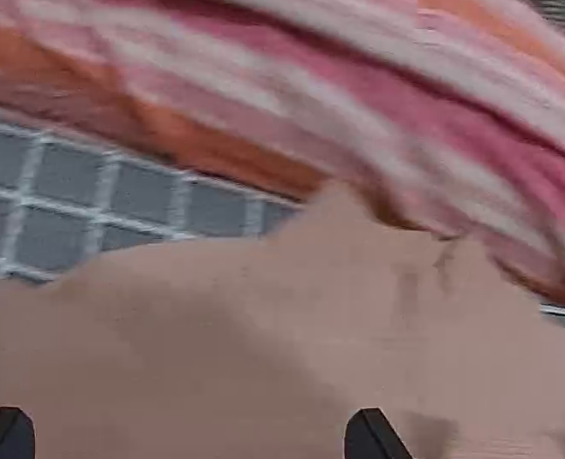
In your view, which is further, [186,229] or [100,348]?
[186,229]

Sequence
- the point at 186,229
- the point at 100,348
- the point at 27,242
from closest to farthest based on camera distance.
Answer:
the point at 100,348 < the point at 27,242 < the point at 186,229

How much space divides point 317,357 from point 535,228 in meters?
0.200

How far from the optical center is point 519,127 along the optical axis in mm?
319

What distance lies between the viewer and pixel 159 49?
296 millimetres

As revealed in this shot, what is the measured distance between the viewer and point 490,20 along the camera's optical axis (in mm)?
330

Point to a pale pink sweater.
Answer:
[241,422]

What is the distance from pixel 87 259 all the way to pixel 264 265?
0.088m

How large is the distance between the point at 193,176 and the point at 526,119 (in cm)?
21.6

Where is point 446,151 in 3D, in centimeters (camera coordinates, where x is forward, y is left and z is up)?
(32.2, -10.4, 5.0)

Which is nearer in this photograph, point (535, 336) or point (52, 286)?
point (52, 286)

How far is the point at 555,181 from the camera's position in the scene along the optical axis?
330mm

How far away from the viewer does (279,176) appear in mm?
326

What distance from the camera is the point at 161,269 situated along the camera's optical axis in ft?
0.803

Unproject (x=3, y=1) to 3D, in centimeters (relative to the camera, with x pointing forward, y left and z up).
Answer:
(27.8, 16.8, 15.0)

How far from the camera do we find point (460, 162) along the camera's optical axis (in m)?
0.324

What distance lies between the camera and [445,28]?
310 mm

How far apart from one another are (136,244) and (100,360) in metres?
0.086
